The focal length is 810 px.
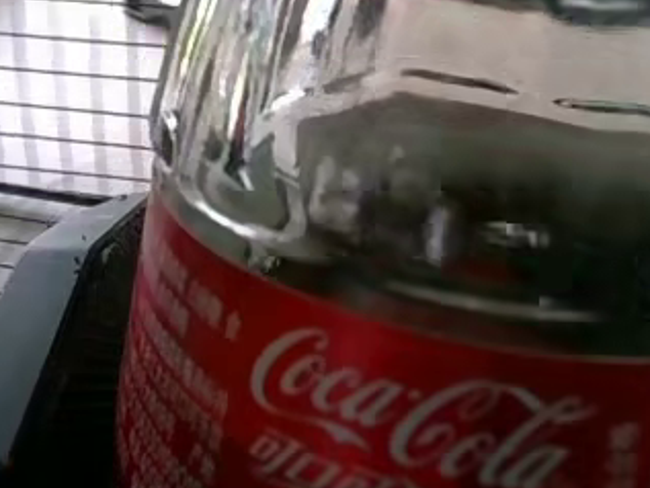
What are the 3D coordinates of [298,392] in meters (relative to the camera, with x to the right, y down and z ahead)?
(-0.002, 0.010, 0.057)

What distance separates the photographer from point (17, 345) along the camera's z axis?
0.215 ft

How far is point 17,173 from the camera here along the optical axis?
280 millimetres

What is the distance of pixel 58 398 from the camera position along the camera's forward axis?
0.06 metres

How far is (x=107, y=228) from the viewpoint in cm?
7.7

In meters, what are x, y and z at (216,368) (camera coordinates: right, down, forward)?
(-0.008, 0.009, 0.058)

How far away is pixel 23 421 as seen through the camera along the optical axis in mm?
61

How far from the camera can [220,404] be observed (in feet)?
0.19

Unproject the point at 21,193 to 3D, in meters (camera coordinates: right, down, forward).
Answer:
(-0.102, -0.017, 0.270)

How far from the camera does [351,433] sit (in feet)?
0.19

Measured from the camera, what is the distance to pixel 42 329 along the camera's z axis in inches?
2.63

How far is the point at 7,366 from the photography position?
0.06 metres
